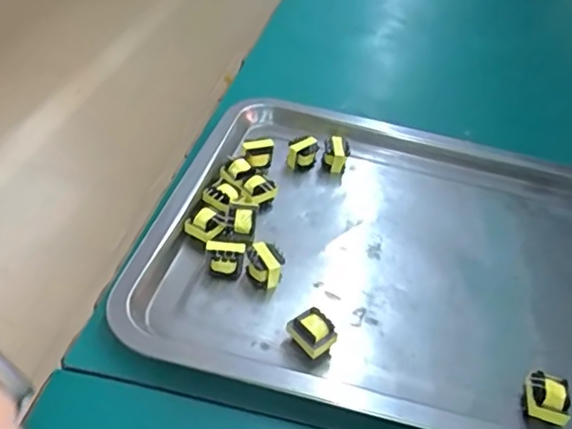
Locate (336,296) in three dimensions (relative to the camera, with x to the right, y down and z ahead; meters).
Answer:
(0.032, 0.053, 0.363)

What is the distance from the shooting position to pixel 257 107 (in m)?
0.499

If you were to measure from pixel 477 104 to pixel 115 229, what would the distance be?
4.532ft

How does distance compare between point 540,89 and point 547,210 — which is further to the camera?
point 540,89

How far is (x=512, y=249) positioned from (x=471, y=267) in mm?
39

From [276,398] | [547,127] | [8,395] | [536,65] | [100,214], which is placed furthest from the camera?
[100,214]

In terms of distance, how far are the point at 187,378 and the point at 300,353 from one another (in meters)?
0.068

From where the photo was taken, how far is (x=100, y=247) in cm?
199.3

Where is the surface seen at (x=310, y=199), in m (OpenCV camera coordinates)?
(0.019, -0.012, 0.435)

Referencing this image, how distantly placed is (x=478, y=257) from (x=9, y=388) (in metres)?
0.307

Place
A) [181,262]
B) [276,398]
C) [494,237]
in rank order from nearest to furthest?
[276,398] < [181,262] < [494,237]

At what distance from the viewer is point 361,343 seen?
339mm

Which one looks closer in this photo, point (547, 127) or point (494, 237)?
point (494, 237)

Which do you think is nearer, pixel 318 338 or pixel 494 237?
pixel 318 338

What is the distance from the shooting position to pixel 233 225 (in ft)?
1.235

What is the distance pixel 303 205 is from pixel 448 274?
0.116m

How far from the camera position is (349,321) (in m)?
0.352

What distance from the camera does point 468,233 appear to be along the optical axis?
1.382 feet

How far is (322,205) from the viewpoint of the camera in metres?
0.427

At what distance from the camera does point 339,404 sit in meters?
0.290

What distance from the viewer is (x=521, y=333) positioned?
1.172ft

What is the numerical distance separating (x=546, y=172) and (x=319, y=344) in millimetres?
267

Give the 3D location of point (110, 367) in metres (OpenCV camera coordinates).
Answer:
(-0.094, 0.082, 0.305)
